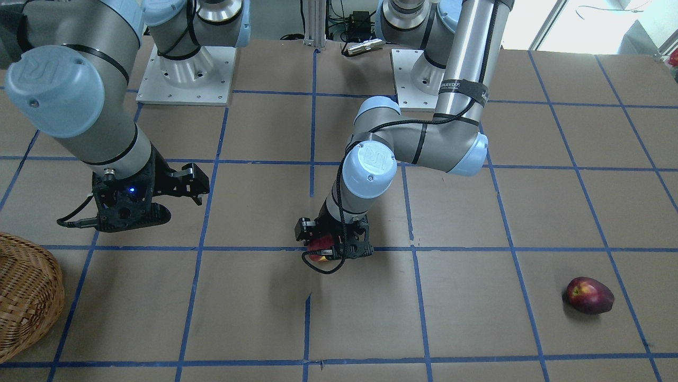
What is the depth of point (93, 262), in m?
0.810
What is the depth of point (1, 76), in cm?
107.0
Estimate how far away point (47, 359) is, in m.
0.716
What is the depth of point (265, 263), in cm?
83.1
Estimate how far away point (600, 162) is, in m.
1.010
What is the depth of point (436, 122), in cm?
59.2
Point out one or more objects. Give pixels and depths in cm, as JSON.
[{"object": "dark red apple", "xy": [590, 295], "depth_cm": 76.1}, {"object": "aluminium frame post", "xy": [314, 10], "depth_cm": 108.6}, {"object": "silver cylindrical connector", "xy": [371, 44], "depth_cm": 118.1}, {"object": "black power adapter", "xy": [359, 20], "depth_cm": 223.3}, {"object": "woven wicker basket", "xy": [32, 290], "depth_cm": 76.0}]
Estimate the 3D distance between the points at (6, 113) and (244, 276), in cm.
82.1
